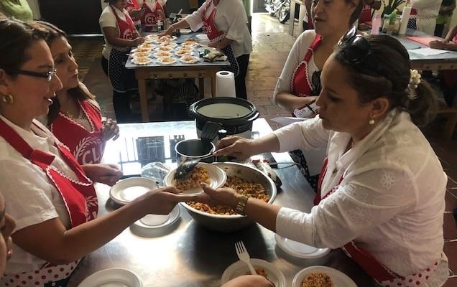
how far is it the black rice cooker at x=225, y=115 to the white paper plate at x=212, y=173 0.42 m
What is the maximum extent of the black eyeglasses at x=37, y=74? 0.14 m
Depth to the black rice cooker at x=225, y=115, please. 2.26 m
